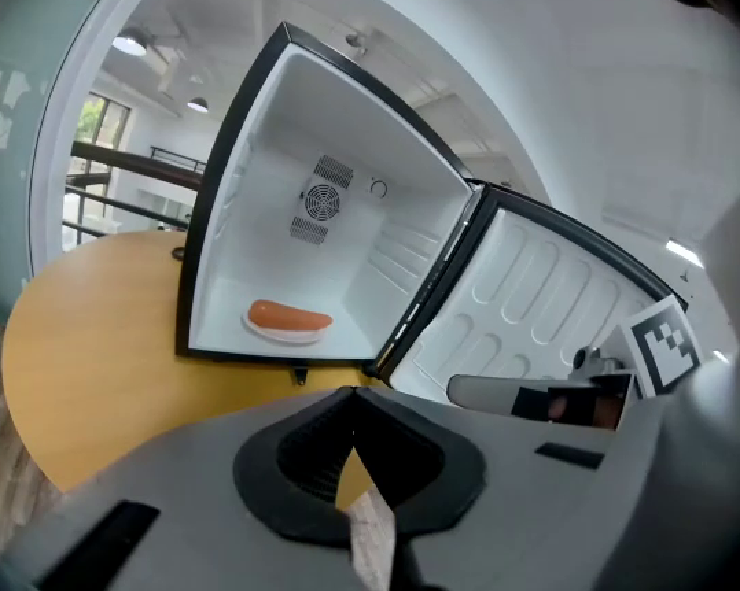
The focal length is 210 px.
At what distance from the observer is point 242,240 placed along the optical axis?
0.39m

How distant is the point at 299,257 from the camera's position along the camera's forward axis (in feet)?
1.59

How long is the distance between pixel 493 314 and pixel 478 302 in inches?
1.35

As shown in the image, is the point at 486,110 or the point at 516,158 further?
the point at 516,158

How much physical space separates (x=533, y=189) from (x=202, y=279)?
2.77 m

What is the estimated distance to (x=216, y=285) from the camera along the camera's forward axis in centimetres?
38.0

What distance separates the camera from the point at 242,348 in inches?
11.89

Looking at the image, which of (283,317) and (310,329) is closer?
(283,317)

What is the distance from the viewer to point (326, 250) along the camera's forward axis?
51.1 cm

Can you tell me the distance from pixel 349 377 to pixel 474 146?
408.4cm

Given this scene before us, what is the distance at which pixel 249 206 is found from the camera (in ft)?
1.20

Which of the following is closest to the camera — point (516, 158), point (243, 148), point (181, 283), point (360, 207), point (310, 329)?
point (243, 148)

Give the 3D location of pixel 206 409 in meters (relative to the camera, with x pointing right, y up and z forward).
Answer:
(-0.232, -0.170, 0.228)

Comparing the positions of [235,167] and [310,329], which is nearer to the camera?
[235,167]

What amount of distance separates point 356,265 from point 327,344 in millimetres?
248

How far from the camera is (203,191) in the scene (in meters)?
0.17

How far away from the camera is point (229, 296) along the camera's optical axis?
0.38 m

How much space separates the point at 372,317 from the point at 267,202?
0.36 metres

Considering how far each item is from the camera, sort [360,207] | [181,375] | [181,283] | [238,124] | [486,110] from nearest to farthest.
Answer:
[238,124], [181,283], [181,375], [360,207], [486,110]

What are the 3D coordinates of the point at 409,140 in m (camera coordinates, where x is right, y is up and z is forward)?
(0.065, 0.236, 0.268)

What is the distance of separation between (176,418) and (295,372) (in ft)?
0.70

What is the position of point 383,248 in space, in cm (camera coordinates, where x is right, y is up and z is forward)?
(3.6, 12.0, 52.3)

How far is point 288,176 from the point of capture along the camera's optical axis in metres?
0.37
